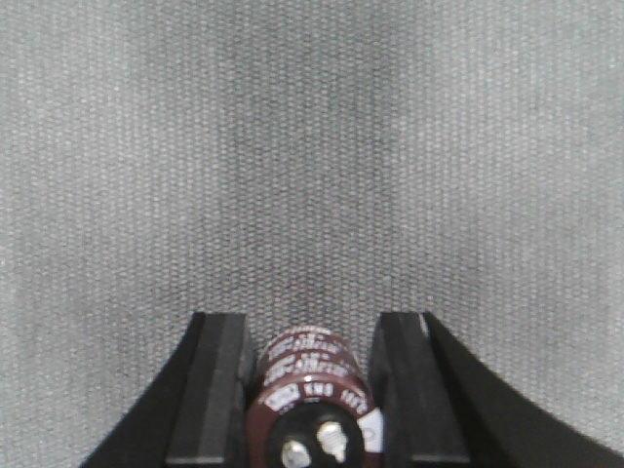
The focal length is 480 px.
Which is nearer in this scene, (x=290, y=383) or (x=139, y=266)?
(x=290, y=383)

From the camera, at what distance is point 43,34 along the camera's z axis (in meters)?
0.140

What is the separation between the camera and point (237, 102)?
0.140m

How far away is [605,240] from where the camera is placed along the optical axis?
14.1 cm

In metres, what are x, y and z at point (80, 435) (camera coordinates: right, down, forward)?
(-0.069, 0.065, 0.145)

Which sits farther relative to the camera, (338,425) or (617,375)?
(617,375)

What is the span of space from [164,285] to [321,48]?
83 mm

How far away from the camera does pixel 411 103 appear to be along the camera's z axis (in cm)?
14.0

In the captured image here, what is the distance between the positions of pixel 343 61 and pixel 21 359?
129 mm

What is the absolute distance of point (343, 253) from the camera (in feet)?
0.467

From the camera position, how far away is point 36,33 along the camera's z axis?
140mm

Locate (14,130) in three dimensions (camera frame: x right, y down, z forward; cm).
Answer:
(-8.6, -2.6, 14.1)

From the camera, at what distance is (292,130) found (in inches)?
5.54

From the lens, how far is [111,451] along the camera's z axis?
7.3 cm

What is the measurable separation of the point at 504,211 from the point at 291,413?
0.089 m

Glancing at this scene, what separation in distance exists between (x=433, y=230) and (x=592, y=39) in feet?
0.231

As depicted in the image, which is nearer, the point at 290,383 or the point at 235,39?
the point at 290,383

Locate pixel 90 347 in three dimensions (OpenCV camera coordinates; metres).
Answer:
(-0.065, 0.038, 0.144)

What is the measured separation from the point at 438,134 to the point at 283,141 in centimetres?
4.5

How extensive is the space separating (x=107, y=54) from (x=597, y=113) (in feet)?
0.465

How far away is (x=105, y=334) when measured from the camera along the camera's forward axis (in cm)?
14.4
